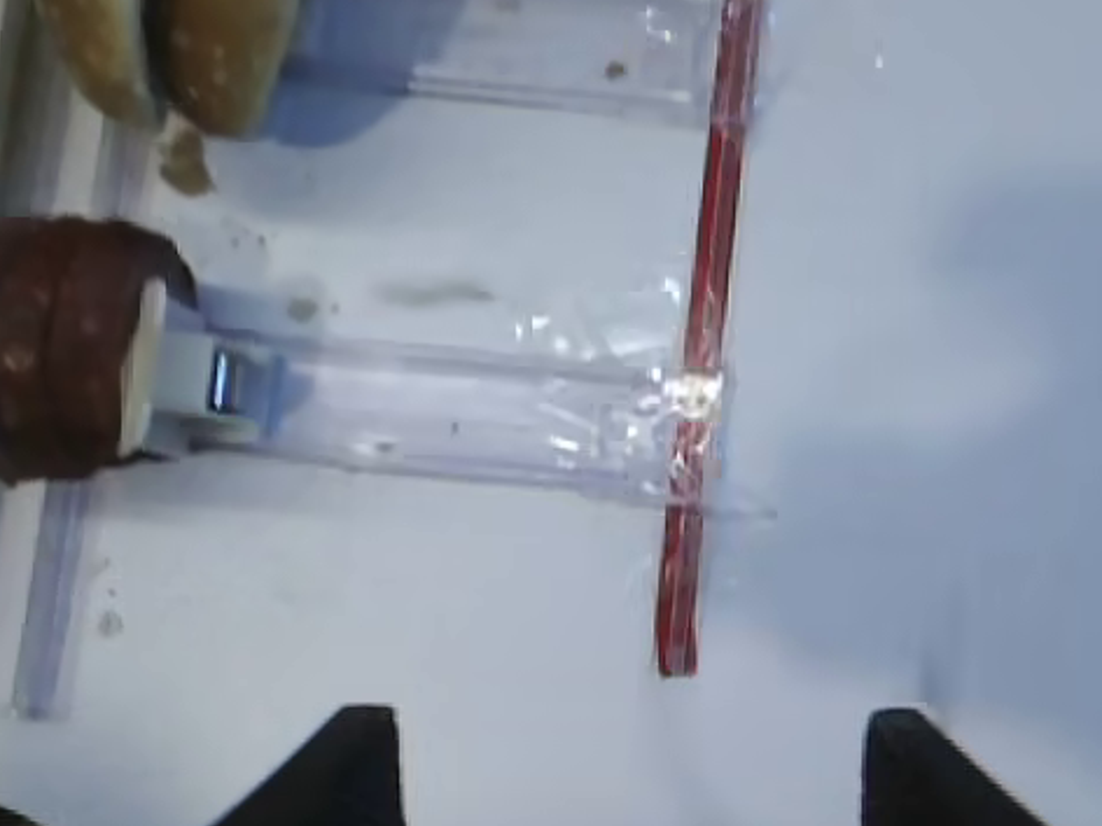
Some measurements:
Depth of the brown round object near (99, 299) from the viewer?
25.6 centimetres
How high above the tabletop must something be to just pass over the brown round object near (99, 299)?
5.8 centimetres
